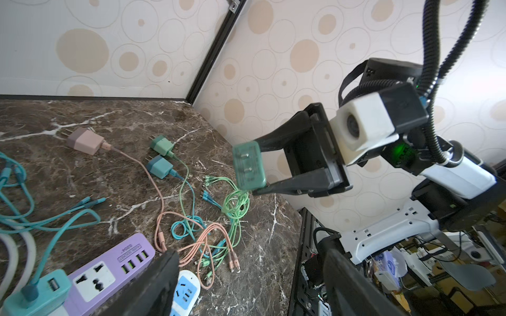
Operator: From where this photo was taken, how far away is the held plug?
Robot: Maybe 17.3 centimetres.
